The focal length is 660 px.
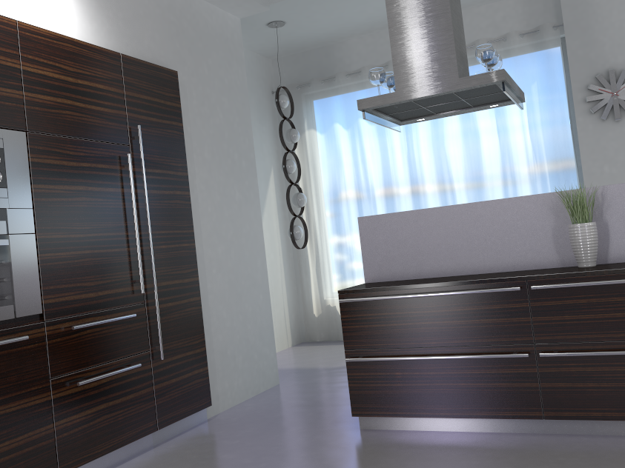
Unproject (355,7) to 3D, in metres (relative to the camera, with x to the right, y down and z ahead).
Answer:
(0.43, -2.30, 6.61)

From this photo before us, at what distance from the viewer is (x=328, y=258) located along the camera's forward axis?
7.78 m

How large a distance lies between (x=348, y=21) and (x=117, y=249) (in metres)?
4.20

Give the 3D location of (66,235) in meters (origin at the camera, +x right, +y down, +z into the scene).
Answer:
(-1.35, 0.01, 3.59)

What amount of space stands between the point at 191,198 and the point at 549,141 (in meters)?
3.85

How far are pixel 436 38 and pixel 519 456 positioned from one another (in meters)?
2.56

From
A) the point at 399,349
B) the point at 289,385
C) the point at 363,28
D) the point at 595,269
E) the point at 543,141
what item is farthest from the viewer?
the point at 363,28

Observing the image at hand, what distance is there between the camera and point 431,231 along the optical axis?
4.23 metres

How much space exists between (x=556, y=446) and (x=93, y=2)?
12.1 ft

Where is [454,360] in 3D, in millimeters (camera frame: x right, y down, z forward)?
(796, 706, 3707)

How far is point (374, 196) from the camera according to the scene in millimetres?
7529

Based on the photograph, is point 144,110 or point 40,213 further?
point 144,110

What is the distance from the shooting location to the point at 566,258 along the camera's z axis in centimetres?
389

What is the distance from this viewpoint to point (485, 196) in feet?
23.0

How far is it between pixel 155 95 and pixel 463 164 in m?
3.73

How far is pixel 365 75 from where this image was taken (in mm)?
7463

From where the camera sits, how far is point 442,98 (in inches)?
175

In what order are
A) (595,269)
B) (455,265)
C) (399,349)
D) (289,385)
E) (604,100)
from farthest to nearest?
(604,100) → (289,385) → (455,265) → (399,349) → (595,269)

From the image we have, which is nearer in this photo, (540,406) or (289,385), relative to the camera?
(540,406)

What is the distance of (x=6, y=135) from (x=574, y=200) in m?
3.09

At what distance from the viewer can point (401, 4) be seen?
14.2 ft

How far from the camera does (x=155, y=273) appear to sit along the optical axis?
167 inches

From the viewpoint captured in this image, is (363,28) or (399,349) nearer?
(399,349)
